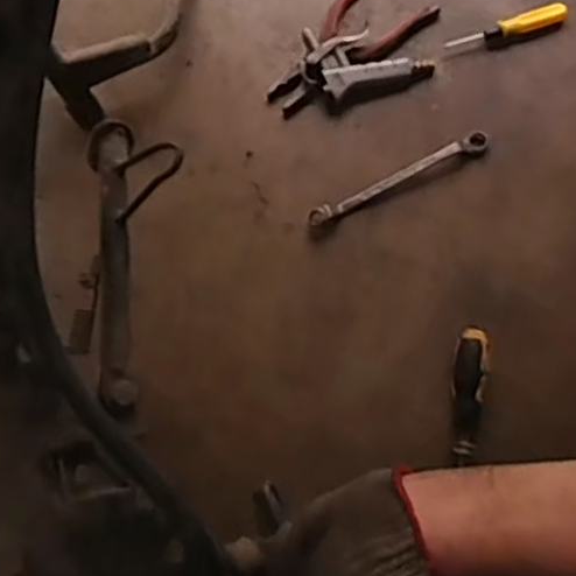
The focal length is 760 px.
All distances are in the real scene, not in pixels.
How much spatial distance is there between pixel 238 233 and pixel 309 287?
8.9 cm

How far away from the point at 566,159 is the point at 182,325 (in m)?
0.41

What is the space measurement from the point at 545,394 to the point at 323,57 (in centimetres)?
39.2

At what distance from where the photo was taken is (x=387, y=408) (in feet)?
2.34

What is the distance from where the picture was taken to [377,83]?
30.05 inches

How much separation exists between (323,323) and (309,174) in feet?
0.49

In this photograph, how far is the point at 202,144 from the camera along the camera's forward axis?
0.77 metres

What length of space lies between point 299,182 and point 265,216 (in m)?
0.05

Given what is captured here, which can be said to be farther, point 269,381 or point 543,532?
point 269,381

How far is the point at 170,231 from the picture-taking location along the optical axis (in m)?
0.75

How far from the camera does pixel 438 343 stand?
28.02 inches

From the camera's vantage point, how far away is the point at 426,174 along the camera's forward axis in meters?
0.74

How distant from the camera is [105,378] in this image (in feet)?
1.75

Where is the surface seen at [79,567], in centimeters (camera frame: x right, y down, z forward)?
(-10.4, 14.0, 38.9)

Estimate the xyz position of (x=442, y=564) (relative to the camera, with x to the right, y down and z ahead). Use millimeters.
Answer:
(74, 133, 367)

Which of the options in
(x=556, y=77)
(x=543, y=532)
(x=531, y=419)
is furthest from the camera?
(x=556, y=77)

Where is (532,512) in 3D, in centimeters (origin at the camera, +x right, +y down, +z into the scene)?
(12.2, 11.2, 37.9)

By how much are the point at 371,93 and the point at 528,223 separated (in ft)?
0.67

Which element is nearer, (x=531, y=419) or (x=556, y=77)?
(x=531, y=419)

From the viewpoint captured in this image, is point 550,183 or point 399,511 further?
point 550,183

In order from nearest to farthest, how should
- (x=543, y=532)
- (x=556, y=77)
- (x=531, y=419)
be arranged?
(x=543, y=532) → (x=531, y=419) → (x=556, y=77)

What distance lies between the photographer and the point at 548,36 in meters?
0.77

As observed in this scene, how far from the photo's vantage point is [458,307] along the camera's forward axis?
2.356 feet
